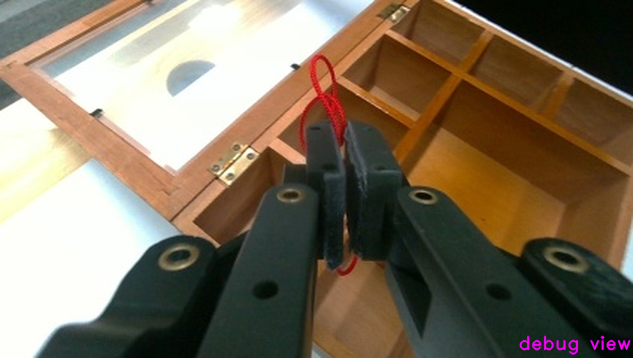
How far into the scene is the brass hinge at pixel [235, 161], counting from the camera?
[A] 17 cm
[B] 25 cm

A

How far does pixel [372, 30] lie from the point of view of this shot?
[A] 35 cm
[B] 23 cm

B

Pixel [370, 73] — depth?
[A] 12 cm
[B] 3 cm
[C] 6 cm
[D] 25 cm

D

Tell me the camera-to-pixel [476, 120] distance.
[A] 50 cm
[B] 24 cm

B

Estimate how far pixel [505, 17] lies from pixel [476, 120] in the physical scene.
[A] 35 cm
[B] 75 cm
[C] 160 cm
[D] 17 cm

D

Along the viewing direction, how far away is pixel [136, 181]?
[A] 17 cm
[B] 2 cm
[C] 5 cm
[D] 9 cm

A

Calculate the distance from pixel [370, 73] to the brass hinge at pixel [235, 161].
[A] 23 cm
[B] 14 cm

B

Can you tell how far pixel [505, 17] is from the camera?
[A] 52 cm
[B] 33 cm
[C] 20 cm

B

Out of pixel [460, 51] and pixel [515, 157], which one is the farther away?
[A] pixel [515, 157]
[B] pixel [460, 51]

B

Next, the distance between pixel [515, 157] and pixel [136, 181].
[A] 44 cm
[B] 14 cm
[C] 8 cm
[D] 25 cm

D

